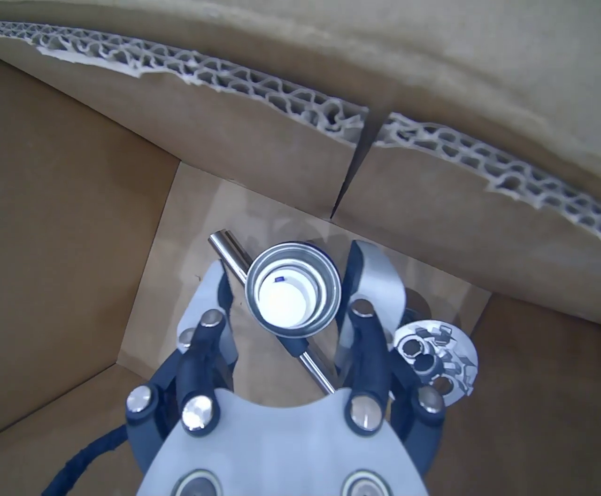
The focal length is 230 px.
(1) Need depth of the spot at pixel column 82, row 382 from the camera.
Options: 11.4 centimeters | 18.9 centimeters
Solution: 18.9 centimeters
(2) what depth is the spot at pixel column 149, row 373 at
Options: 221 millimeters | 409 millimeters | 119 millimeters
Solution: 221 millimeters
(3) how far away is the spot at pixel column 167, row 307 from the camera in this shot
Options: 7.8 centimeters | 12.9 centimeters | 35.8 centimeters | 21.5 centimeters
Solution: 21.5 centimeters
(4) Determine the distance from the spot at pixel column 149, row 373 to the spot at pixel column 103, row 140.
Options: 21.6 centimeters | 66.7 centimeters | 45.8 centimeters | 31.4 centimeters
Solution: 21.6 centimeters
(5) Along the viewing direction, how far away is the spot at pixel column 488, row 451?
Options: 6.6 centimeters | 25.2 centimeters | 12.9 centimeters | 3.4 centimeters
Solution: 12.9 centimeters
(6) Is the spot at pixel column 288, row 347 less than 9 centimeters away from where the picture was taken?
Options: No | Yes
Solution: No
